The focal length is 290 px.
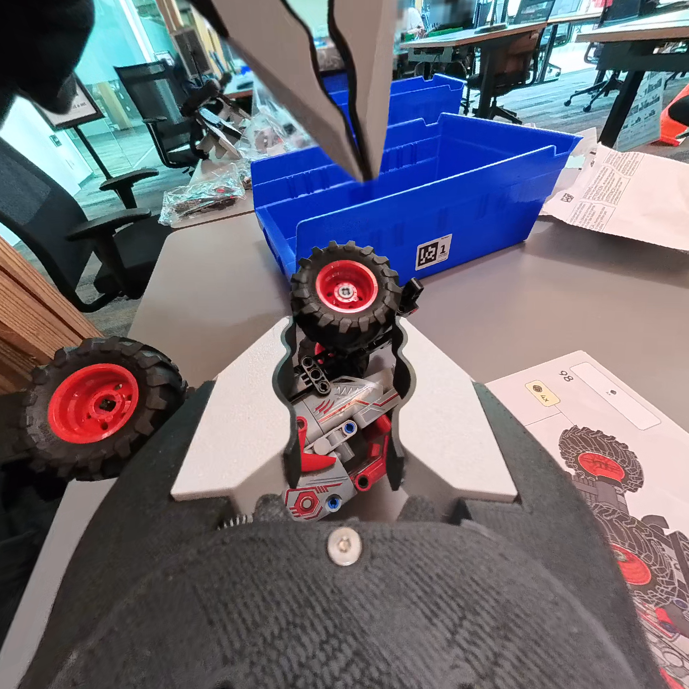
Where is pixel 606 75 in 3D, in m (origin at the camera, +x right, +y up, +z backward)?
(3.335, 3.422, -3.683)

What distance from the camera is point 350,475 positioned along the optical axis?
5.59 inches

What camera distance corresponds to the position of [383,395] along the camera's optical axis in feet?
0.499

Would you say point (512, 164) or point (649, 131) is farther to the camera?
point (649, 131)

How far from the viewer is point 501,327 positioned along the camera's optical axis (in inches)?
10.09

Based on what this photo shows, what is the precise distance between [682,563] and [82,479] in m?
0.262

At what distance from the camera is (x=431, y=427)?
0.250ft

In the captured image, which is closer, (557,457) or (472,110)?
(557,457)

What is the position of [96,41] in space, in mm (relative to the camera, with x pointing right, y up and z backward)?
(-3150, 3842, -3669)

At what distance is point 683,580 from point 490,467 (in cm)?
15.7

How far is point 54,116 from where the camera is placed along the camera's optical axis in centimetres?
123.1

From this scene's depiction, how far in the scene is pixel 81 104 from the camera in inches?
51.31

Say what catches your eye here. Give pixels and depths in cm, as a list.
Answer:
- grey table (209, 283): 37.0 cm
- red hub (345, 290): 15.0 cm
- white printed sheet (633, 193): 29.2 cm
- open instruction booklet (596, 447): 17.6 cm
- blue bin (410, 223): 25.7 cm

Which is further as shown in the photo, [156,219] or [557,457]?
[156,219]

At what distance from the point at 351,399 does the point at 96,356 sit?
112mm

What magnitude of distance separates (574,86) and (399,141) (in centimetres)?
578.2

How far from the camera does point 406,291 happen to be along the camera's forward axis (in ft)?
0.553

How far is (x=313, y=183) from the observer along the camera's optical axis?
15.63 inches
